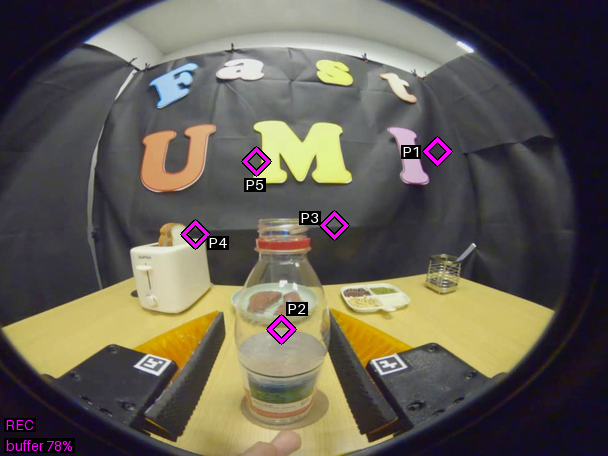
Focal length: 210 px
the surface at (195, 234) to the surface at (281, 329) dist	620mm
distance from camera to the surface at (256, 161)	667mm
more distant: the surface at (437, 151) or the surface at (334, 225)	the surface at (437, 151)
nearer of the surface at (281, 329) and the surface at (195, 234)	the surface at (281, 329)
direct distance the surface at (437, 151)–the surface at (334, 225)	724mm
